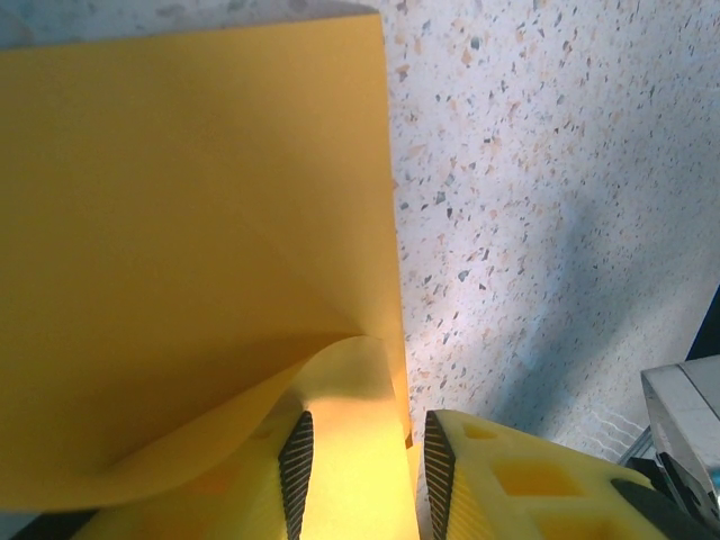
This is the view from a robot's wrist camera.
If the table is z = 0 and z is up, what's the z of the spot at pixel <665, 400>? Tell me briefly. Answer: Its height is 0.046 m.
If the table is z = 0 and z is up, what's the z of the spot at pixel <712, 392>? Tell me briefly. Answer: It's 0.054 m up.
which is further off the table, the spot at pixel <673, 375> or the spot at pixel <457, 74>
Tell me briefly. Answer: It's the spot at pixel <673, 375>.
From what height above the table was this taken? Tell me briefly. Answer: It's 0.061 m up.
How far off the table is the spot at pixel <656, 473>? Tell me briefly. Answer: It's 0.048 m up.
